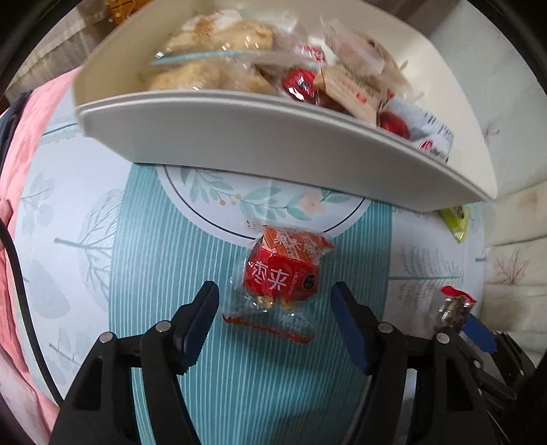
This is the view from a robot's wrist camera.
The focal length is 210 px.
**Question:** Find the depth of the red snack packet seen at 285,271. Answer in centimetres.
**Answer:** 11.4 centimetres

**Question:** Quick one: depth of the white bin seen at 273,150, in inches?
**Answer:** 4.3 inches

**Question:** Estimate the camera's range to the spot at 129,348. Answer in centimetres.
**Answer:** 6.1 centimetres

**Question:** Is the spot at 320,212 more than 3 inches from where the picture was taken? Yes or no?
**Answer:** yes

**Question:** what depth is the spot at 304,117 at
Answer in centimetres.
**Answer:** 7.4 centimetres

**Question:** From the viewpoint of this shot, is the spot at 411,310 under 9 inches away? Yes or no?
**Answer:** yes

